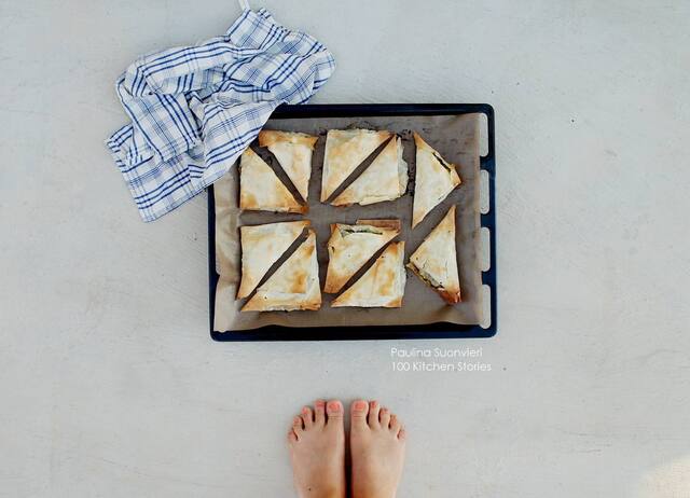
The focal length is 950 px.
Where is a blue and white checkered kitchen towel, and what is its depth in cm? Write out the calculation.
Location: (209, 106)
Edge pixels: (123, 175), (302, 32)
Size in the image = √((302 − 123)² + (175 − 32)²) = 229 px
Actual size ≈ 37.2 cm
Distance from the camera = focal length × actual size / size in the image = 950 × 37.2 / 229 = 154.3 cm
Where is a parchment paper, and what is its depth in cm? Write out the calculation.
Location: (321, 216)
Edge pixels: (218, 272), (479, 192)
Size in the image = √((479 − 218)² + (272 − 192)²) = 273 px
Actual size ≈ 43.8 cm
Distance from the camera = focal length × actual size / size in the image = 950 × 43.8 / 273 = 152.4 cm
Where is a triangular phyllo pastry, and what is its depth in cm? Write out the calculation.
Location: (439, 260)
Edge pixels: (446, 302), (449, 209)
Size in the image = √((449 − 446)² + (302 − 209)²) = 93 px
Actual size ≈ 14.7 cm
Distance from the camera = focal length × actual size / size in the image = 950 × 14.7 / 93 = 150.2 cm
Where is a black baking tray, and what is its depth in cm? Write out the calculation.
Location: (375, 330)
Edge pixels: (291, 339), (483, 104)
Size in the image = √((483 − 291)² + (339 − 104)²) = 303 px
Actual size ≈ 49.0 cm
Distance from the camera = focal length × actual size / size in the image = 950 × 49.0 / 303 = 153.6 cm
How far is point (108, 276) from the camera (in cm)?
160.4
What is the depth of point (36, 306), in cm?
160.8
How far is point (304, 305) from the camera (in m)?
1.521
